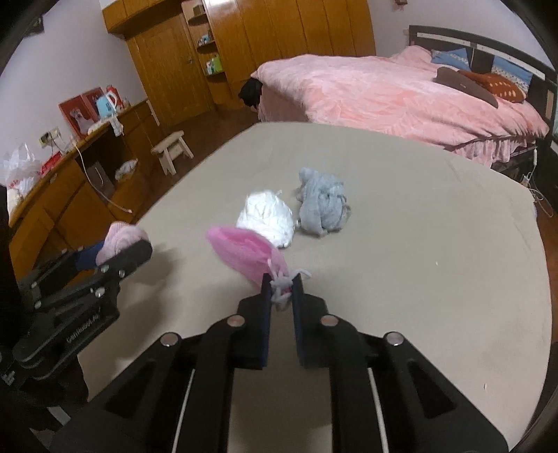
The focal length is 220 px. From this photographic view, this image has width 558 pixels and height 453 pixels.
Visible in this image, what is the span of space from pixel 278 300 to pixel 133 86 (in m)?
3.715

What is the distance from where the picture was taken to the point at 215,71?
7.195ft

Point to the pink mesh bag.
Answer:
(243, 252)

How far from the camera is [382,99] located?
43.8 cm

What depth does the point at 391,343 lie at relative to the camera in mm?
62

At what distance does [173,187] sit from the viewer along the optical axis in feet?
1.101

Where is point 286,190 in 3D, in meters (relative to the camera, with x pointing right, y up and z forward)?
(0.008, 0.046, 0.256)

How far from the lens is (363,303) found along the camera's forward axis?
0.146m

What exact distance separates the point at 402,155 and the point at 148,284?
0.369 m

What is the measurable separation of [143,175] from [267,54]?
7.127 ft

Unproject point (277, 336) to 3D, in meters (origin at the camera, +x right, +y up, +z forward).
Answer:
(-0.002, -0.080, 0.144)

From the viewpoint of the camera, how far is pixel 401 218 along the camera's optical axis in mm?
191

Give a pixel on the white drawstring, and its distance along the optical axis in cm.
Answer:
(284, 284), 11.4 cm

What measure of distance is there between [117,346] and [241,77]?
9.860 feet

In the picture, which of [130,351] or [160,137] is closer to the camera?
[130,351]

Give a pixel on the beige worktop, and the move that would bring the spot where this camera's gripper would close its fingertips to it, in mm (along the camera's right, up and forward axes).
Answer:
(418, 244), offset (127, 22, 38)

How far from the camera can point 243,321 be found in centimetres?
7.8

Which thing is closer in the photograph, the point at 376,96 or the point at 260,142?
the point at 260,142

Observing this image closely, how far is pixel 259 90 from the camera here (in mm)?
1312

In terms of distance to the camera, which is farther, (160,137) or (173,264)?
(160,137)
